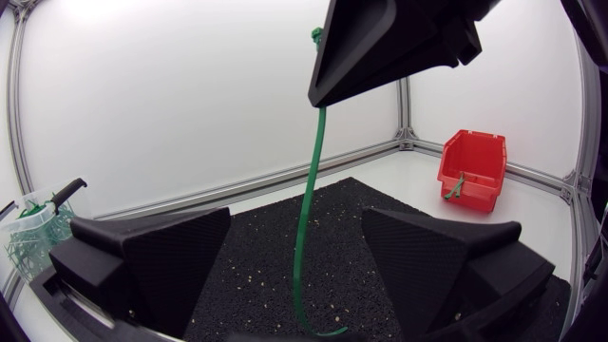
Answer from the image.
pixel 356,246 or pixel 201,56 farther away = pixel 201,56
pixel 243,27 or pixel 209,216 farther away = pixel 243,27
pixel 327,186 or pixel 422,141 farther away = pixel 422,141
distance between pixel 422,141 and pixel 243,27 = 0.70 metres
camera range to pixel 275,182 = 0.56 metres
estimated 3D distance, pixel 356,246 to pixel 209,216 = 0.28 metres
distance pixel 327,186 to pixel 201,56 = 0.44 metres
